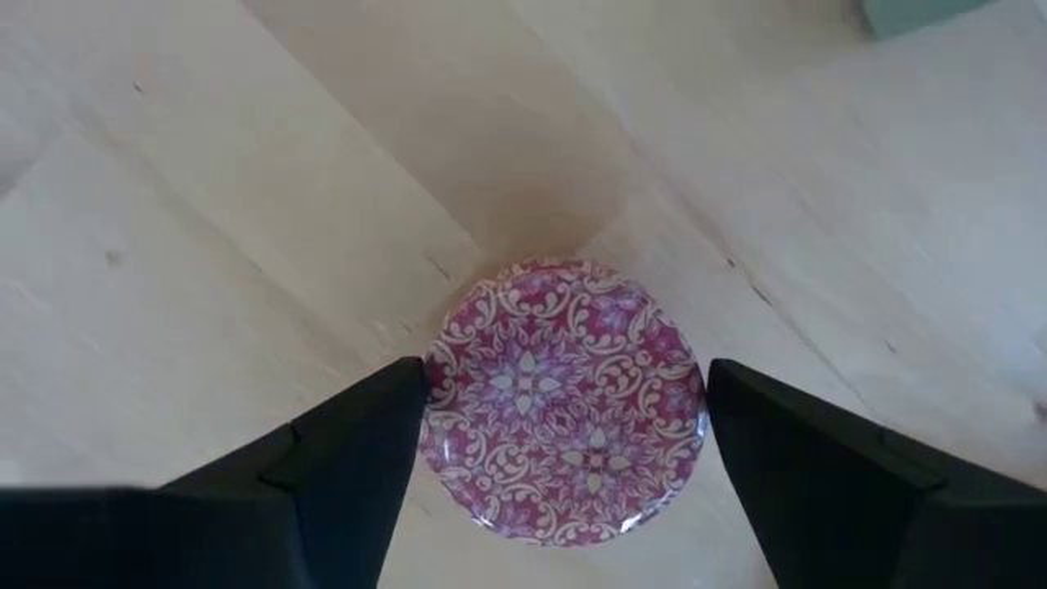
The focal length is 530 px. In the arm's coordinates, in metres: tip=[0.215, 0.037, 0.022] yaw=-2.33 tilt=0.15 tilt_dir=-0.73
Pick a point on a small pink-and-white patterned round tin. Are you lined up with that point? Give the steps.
Small pink-and-white patterned round tin: pixel (563, 398)
Where the gripper would land: (572, 380)
Offset right in the image ≈ -0.002 m
Offset up in the image ≈ -0.001 m
Image right, in the arm's axes = (cos(yaw), sin(yaw)) = (cos(-2.33), sin(-2.33)) = (-0.688, -0.725)
Image up, in the arm's axes = (-sin(yaw), cos(yaw)) = (0.725, -0.688)
Move = offset right × image right + offset up × image up = -0.002 × (-0.688, -0.725) + (-0.001) × (0.725, -0.688) = (0.001, 0.002) m
Goal = tip + move = (0.215, 0.037) + (0.001, 0.002) = (0.216, 0.039) m
Length of the move = √(0.001² + 0.002²) = 0.002 m
Lined up (within 0.02 m)? 0.002 < 0.02, so yes
